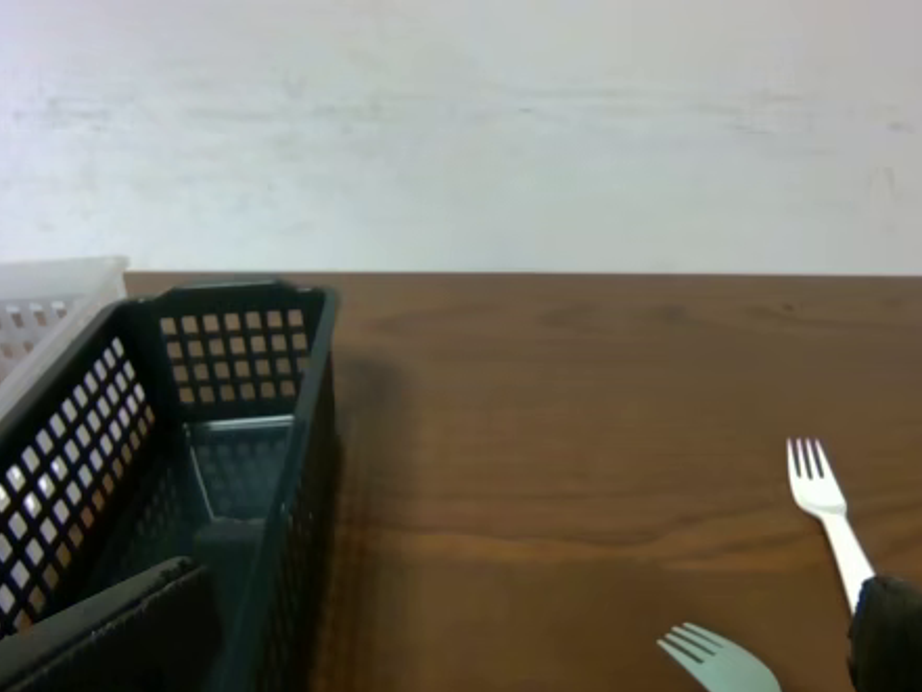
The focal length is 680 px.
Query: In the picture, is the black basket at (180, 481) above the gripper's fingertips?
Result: Yes.
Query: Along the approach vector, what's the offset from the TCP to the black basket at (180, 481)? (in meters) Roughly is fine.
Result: 0.24m from the fingertips.
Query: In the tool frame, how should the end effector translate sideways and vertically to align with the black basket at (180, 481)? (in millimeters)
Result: Shift 196mm left and 140mm down.
